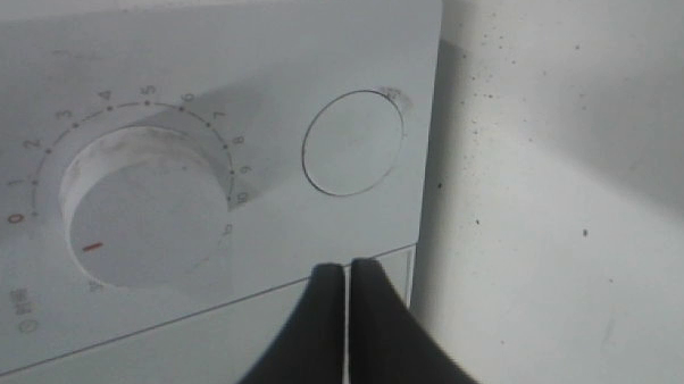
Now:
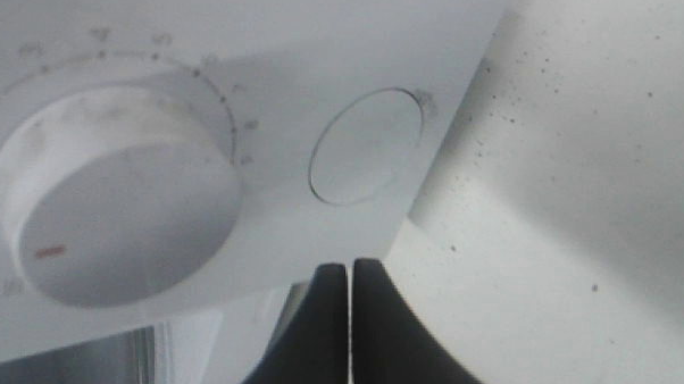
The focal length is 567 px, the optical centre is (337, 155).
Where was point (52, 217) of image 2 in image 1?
[92, 219]
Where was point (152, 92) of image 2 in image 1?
[150, 127]
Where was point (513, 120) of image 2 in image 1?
[491, 96]
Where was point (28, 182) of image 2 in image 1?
[74, 198]
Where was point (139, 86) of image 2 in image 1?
[141, 125]
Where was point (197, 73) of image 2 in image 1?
[181, 109]
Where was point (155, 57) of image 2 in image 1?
[147, 103]
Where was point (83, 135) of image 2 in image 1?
[102, 162]
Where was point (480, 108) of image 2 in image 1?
[466, 93]
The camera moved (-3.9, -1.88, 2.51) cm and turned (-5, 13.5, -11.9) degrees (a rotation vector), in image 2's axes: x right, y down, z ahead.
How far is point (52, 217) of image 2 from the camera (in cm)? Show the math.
Same point in image 1: (92, 219)
Lens distortion: small
Corrected for the turn = (92, 219) rotated by (5, -13.5, 11.9) degrees = (-91, 101)
Disparity in x = -91 − 52 = -143 px
Pixels from centre = -91 − 337 = -428 px
Depth = (focal length × move right − pixels from centre × move ahead) / disparity = (567 × (-3.9) − (-428) × 2.51) / (-143) = (-2211.3 − (-1074.28)) / (-143) = -1137.02 / (-143) = 8.0 cm
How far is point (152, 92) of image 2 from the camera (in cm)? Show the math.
Same point in image 1: (150, 127)
Lens distortion: small
Corrected for the turn = (150, 127) rotated by (5, -13.5, 11.9) degrees = (1, 13)
Disparity in x = 1 − 152 = -151 px
Pixels from centre = 1 − 337 = -336 px
Depth = (focal length × move right − pixels from centre × move ahead) / disparity = (567 × (-3.9) − (-336) × 2.51) / (-151) = (-2211.3 − (-843.36)) / (-151) = -1367.94 / (-151) = 9.1 cm
